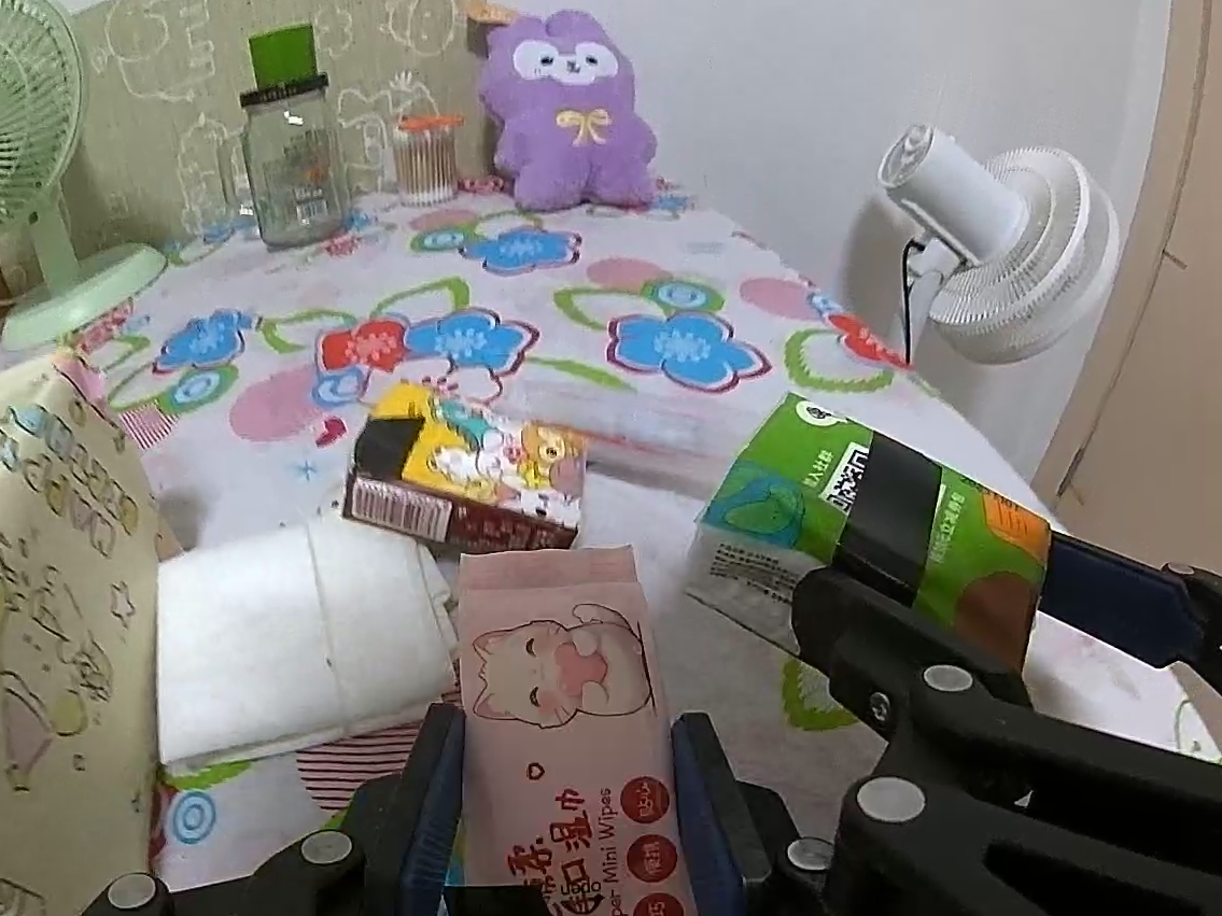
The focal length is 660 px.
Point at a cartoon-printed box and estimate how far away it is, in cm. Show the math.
Location: (481, 479)
Edges: (356, 443), (581, 513)
Apparent size = sqrt((581 - 356)^2 + (513 - 443)^2) = 236 px
Actual size: about 7.3 cm
Depth = focal length * actual size / apparent size = 660 * 7.3 / 236 = 20.4 cm
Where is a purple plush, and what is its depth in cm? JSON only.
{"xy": [566, 113], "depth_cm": 45.0}
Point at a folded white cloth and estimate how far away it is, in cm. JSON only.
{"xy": [298, 640], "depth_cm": 17.4}
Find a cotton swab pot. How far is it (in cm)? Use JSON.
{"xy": [427, 157], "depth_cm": 49.2}
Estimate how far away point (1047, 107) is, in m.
0.59
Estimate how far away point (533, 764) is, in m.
0.11
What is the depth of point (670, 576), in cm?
21.6
